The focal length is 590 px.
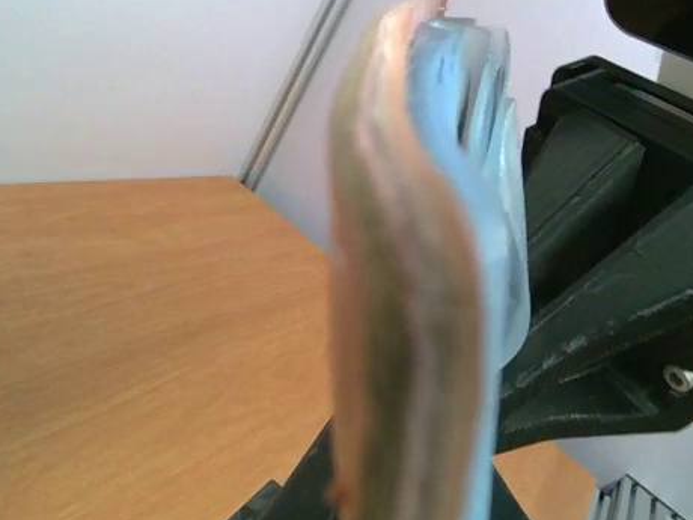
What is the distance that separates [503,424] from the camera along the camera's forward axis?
0.115 metres

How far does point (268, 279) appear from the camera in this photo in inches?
30.26

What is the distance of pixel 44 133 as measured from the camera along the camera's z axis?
66.9 cm

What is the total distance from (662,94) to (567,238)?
5.1 centimetres

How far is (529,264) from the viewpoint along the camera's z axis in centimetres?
11.9

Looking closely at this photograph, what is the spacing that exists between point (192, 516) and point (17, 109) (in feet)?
1.476

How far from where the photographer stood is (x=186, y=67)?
75.9cm

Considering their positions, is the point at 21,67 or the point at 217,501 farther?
the point at 21,67

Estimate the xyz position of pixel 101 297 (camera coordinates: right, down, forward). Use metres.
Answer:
(-0.236, 0.036, 0.590)

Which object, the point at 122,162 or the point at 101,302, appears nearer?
the point at 101,302

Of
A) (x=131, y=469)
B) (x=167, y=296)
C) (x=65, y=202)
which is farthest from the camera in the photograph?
(x=65, y=202)

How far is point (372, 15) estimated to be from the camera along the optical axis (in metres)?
0.853

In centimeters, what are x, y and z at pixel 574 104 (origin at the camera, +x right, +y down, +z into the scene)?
(5.7, -3.9, 14.1)

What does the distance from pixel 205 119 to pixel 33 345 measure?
44.1 cm

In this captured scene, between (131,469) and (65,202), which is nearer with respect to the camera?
(131,469)

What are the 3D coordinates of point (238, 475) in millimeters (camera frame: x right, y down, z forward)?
(-86, 174, 493)

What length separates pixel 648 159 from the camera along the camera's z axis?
0.422 feet

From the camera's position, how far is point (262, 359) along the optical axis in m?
0.629

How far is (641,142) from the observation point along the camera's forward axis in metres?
0.128

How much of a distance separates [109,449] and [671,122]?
0.446m

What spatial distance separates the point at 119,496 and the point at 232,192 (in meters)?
0.566

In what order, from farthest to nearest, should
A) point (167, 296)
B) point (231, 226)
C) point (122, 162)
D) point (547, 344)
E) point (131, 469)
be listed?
point (231, 226)
point (122, 162)
point (167, 296)
point (131, 469)
point (547, 344)
